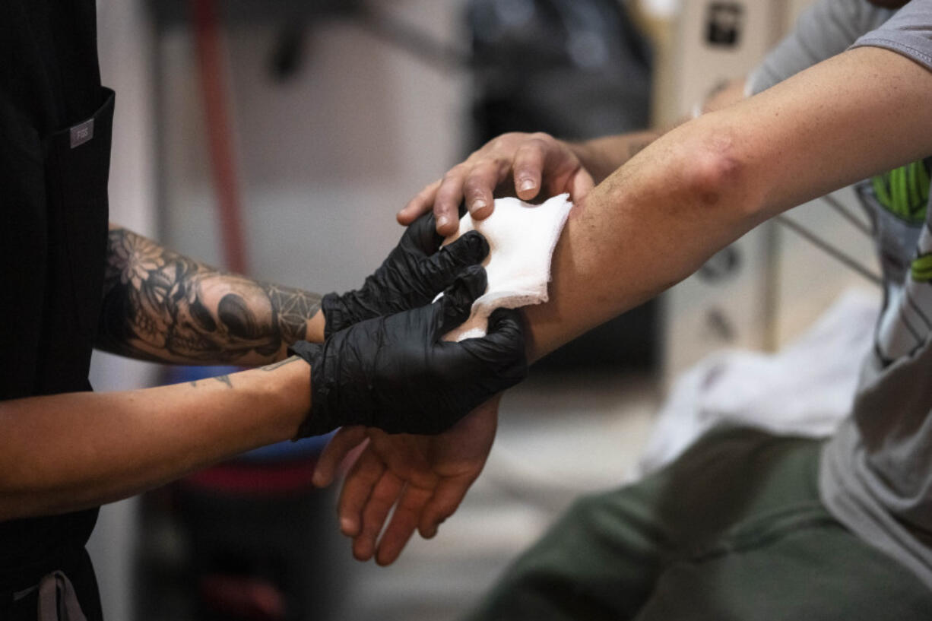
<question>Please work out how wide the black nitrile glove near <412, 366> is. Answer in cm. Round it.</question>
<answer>I'd put it at 9 centimeters.</answer>
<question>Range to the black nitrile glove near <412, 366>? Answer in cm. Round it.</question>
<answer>Close to 97 centimeters.</answer>
